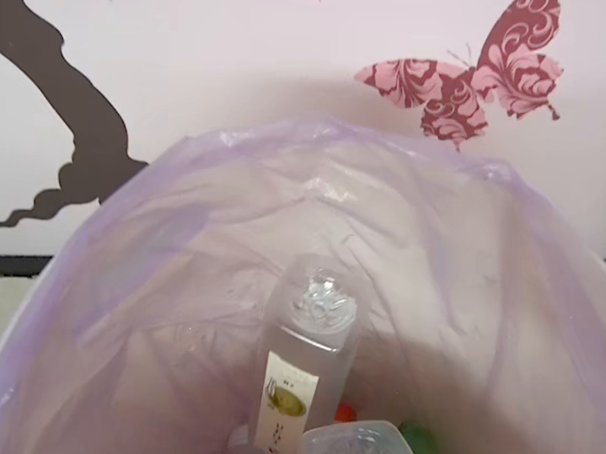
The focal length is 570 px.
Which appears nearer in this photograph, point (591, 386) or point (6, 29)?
point (591, 386)

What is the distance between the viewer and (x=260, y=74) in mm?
472

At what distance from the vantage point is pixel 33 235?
62.5cm

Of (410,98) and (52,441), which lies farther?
(410,98)

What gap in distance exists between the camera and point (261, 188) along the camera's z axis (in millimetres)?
307

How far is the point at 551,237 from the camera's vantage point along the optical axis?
9.93 inches

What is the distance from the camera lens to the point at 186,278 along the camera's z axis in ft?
1.061

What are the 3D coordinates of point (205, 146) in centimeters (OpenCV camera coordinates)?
(-4.7, -3.7, 27.5)

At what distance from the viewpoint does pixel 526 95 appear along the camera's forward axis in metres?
0.479

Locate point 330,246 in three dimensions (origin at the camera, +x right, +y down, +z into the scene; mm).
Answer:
(18, 10, 355)

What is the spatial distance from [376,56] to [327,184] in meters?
0.184

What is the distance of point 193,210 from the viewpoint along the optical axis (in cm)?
29.3

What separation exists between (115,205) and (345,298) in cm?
17.0

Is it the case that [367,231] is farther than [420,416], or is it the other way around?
[420,416]

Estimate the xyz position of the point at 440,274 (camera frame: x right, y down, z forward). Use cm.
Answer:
(8.3, 2.6, 33.9)

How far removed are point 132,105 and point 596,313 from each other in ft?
1.328

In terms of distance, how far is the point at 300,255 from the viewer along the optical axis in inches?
14.11

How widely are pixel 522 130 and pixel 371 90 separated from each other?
0.491 feet

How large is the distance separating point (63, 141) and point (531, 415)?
44.8 cm

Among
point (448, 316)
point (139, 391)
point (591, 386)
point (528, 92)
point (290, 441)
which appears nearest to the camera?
point (591, 386)

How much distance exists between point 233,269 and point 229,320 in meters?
0.040

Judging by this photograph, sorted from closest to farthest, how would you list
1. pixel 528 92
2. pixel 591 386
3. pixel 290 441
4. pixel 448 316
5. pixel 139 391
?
1. pixel 591 386
2. pixel 139 391
3. pixel 448 316
4. pixel 290 441
5. pixel 528 92

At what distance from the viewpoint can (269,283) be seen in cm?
36.2
